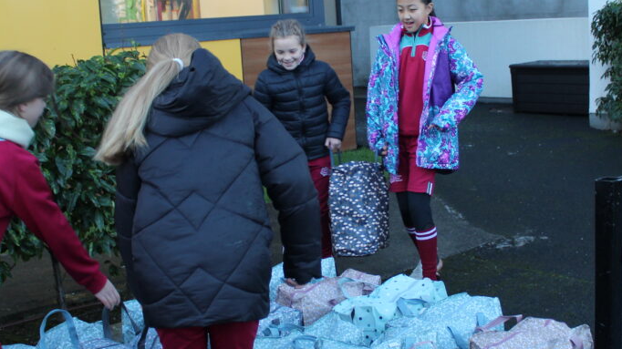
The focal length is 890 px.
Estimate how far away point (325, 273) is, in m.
4.37
